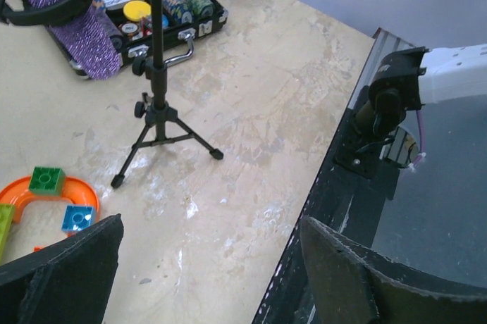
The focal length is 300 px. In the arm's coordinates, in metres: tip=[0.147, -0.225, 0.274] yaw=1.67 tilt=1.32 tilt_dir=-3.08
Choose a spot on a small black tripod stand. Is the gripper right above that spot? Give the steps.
Small black tripod stand: at (159, 114)
Going straight down, the gripper lands at: (189, 287)
Gap right in the image: about -0.051 m
Gap up in the image: about 0.191 m
Image right, in the arm's axes = (cos(yaw), sin(yaw)) = (cos(1.67), sin(1.67)) = (-0.099, 0.995)
Image up, in the arm's axes = (-sin(yaw), cos(yaw)) = (-0.995, -0.099)
Move = gap right * image right + gap up * image up = -0.051 * (-0.099, 0.995) + 0.191 * (-0.995, -0.099) = (-0.185, -0.070) m
Goal = tip + move = (0.147, -0.225) + (-0.185, -0.070) = (-0.038, -0.295) m
Distance to move = sqrt((-0.185)^2 + (-0.070)^2) = 0.198 m
Lined up (within 0.02 m)? 0.198 >= 0.02, so no
